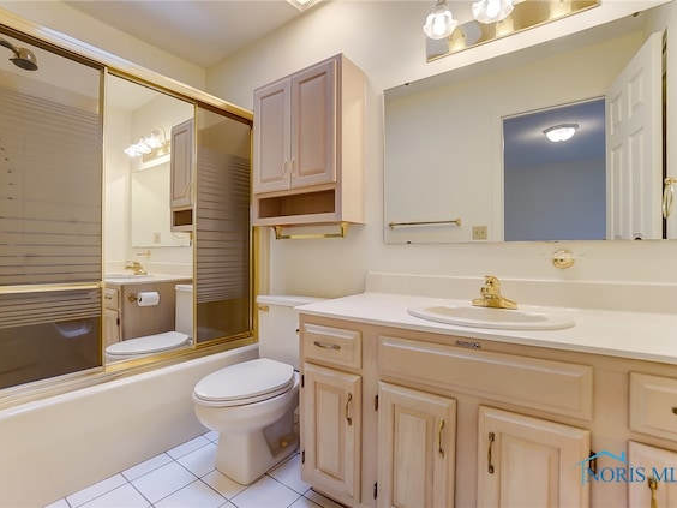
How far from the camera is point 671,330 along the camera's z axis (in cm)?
112

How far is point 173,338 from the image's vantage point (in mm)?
2195

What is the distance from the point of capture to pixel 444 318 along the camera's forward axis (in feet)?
4.08

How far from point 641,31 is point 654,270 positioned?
87 cm

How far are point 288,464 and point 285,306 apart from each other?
78cm

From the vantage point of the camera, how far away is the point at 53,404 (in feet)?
4.81

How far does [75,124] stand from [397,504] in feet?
6.83

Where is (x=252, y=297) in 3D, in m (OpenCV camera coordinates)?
(-0.60, 0.30, 2.49)

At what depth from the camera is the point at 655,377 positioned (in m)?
0.93

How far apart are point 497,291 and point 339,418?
806 mm

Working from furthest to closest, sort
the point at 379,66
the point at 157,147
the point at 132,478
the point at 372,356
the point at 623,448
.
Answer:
1. the point at 157,147
2. the point at 379,66
3. the point at 132,478
4. the point at 372,356
5. the point at 623,448

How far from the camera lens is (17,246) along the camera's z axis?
57.4 inches

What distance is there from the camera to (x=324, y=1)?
213 centimetres

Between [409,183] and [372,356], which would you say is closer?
[372,356]

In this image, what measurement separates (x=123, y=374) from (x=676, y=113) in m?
2.54

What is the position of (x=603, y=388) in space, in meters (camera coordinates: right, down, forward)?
(0.70, 0.35, 0.98)

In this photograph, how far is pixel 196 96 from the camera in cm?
213

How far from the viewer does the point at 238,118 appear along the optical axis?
95.4 inches

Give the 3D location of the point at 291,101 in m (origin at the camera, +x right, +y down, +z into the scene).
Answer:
(-0.25, -0.81, 1.92)

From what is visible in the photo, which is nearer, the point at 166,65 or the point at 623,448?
the point at 623,448

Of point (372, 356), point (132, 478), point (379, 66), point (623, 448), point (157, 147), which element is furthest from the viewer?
point (157, 147)

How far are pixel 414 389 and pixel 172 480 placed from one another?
122 centimetres

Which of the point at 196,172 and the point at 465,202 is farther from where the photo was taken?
the point at 196,172
